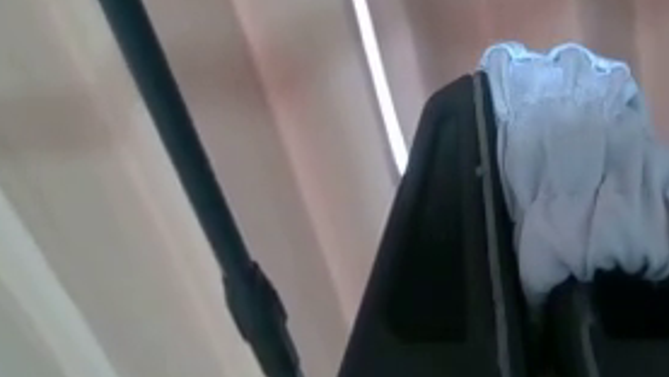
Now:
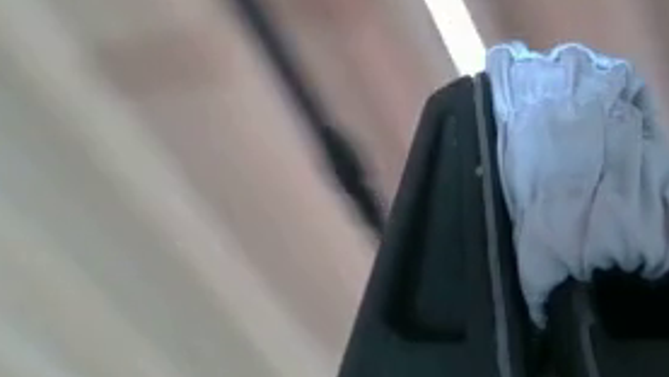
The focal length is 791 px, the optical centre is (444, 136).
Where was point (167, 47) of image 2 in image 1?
[62, 109]
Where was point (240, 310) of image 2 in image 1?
out of view
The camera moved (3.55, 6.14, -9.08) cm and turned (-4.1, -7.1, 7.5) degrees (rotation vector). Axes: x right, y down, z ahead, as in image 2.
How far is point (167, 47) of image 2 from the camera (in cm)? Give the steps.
In image 1: (62, 109)
Lens distortion: small
Without the rotation = (62, 109) rotated by (4.1, 7.1, -7.5) degrees = (172, 97)
Parallax in y = 97 - 47 = 50 px
Pixels from centre = 97 - 136 = -39 px
Depth = (focal length · move down - pixels from centre · move ahead) / parallax = (791 · 6.14 - (-39) · (-9.08)) / 50 = (4856.74 - 354.12) / 50 = 4502.62 / 50 = 90.1 cm
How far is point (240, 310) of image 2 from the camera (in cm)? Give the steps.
In image 1: out of view, so can't triangulate
Estimated depth ≈ 115.8 cm
